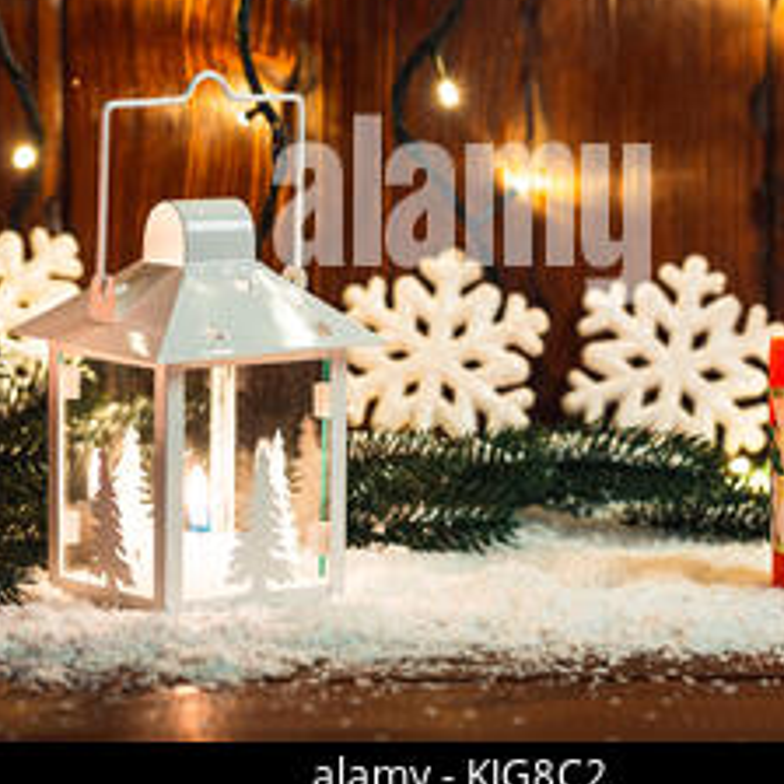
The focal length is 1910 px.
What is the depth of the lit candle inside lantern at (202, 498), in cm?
123.7
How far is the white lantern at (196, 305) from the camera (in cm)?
121.7
